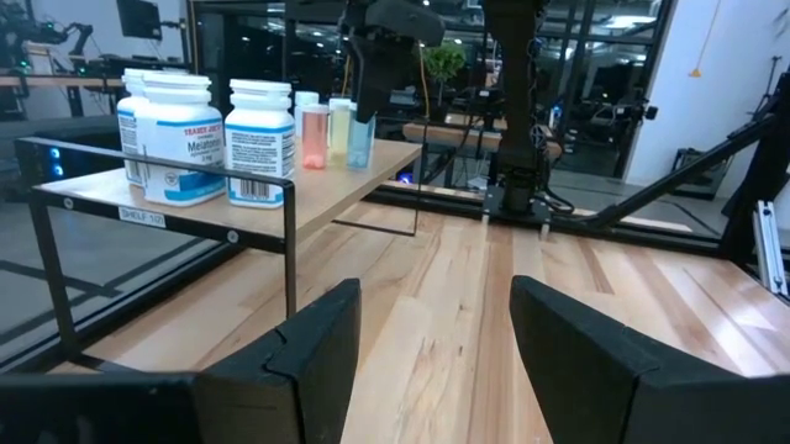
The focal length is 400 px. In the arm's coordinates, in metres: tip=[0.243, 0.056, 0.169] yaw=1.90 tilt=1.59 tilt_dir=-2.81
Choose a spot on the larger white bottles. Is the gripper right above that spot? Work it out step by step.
Larger white bottles: pixel (187, 128)
Spot straight below the gripper: below the picture
Error right in the picture ≈ -0.146 m
Error up in the picture ≈ 0.160 m
Picture right, in the arm's axes = (cos(yaw), sin(yaw)) = (cos(1.90), sin(1.90)) = (-0.323, 0.946)
Picture up, in the arm's axes = (-sin(yaw), cos(yaw)) = (-0.946, -0.323)
Move = error right · picture right + error up · picture up = -0.146 · (-0.323, 0.946) + 0.160 · (-0.946, -0.323) = (-0.104, -0.190) m
Goal = tip + move = (0.243, 0.056) + (-0.104, -0.190) = (0.139, -0.134) m
Distance to move = √((-0.104)² + (-0.190)²) = 0.217 m
Lined up (within 0.02 m)? 0.217 ≥ 0.02, so no
